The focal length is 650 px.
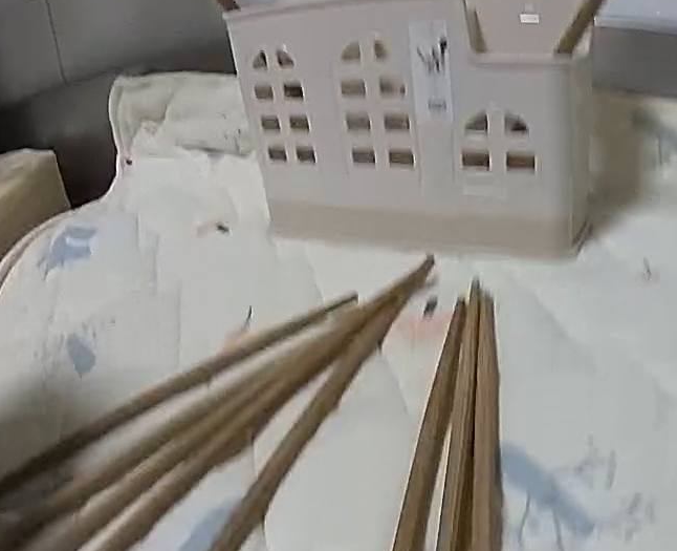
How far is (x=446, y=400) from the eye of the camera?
0.235m

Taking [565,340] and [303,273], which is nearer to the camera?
[565,340]

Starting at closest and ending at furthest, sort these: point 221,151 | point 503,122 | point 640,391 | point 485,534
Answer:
point 485,534 → point 640,391 → point 503,122 → point 221,151

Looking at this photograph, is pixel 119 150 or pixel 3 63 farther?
pixel 3 63

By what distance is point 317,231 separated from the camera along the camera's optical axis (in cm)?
38.5

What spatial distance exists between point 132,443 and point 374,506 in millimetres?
115

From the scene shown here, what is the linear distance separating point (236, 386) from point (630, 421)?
160mm

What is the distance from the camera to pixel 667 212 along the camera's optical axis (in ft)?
1.127

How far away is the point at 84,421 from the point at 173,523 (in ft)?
0.310

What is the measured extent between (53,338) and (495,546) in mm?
288

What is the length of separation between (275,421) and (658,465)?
14.3 centimetres

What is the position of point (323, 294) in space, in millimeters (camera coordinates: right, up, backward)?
(-8, -9, -330)

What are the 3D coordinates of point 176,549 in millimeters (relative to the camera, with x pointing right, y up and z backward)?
(-58, -87, -198)

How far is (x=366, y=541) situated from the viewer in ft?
0.611

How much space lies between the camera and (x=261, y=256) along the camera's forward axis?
384 mm

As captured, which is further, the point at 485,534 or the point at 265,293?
the point at 265,293

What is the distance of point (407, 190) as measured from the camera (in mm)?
338

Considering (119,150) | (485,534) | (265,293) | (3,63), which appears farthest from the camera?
(3,63)

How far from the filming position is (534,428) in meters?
0.214

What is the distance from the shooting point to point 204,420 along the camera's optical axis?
25.5cm

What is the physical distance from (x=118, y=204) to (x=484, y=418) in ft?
1.278

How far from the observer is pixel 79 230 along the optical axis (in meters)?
0.464

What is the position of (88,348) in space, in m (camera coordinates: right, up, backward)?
(-0.137, -0.031, -0.335)
